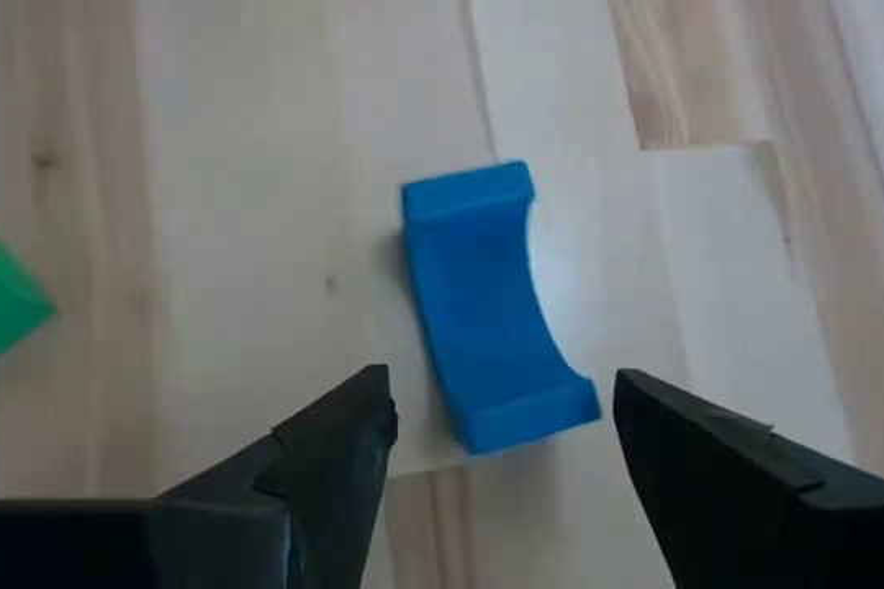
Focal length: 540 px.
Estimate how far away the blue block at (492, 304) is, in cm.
11.9
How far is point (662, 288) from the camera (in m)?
0.151
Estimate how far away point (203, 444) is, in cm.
13.0
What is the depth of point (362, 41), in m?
0.154
